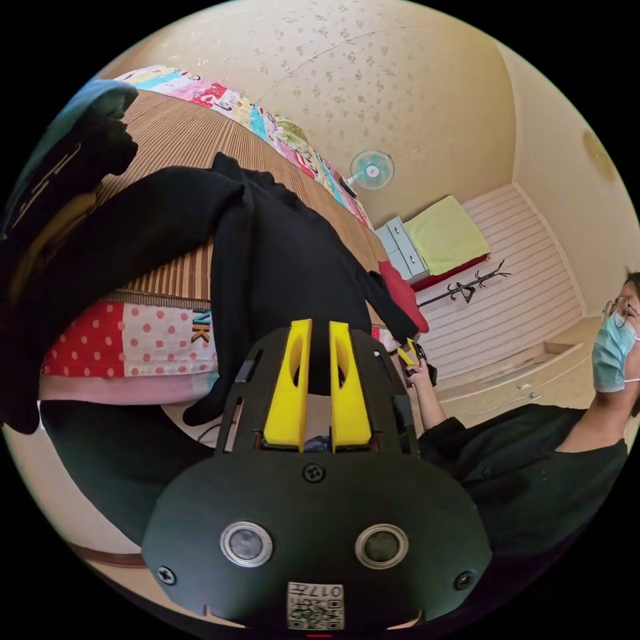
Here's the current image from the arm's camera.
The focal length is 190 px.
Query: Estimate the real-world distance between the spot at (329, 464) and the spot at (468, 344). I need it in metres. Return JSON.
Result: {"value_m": 3.29}
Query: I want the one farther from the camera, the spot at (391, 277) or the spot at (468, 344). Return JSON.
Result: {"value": "spot at (468, 344)"}
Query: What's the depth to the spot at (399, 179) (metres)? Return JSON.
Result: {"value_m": 1.88}
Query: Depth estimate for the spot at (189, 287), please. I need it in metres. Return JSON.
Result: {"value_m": 0.24}
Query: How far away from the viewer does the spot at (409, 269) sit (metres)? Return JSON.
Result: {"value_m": 2.49}
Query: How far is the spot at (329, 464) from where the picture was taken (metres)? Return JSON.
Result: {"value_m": 0.05}
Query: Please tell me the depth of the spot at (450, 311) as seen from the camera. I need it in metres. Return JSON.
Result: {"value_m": 2.57}
